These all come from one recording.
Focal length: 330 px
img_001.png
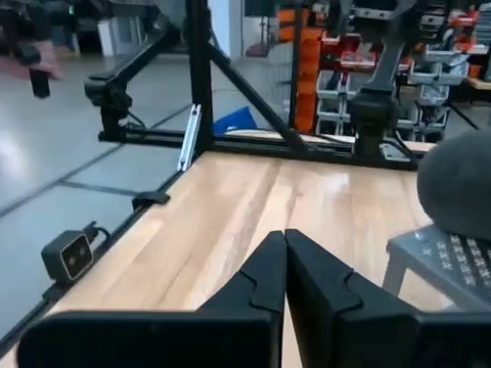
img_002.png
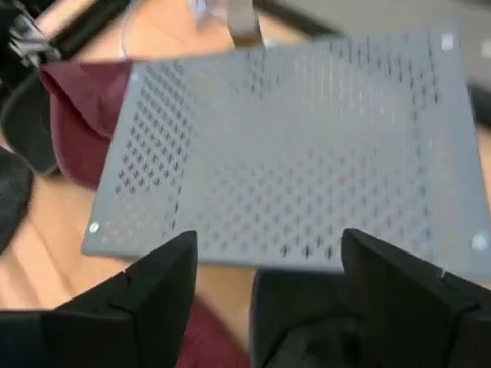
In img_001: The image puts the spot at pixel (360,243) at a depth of 45.7cm.
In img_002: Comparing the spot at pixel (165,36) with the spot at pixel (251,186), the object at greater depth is the spot at pixel (165,36).
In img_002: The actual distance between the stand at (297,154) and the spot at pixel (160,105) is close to 14.9cm.
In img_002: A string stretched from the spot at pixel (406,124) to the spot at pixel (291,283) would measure 19.0cm.
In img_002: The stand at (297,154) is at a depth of 26.9cm.
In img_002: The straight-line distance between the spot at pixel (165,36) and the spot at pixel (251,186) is 42.3cm.
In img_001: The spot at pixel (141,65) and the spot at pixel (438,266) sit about 75.3cm from each other.
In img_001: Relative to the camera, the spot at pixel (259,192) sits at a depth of 58.9cm.
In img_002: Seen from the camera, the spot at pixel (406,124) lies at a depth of 25.4cm.
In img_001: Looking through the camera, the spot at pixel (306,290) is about 7.5cm away.
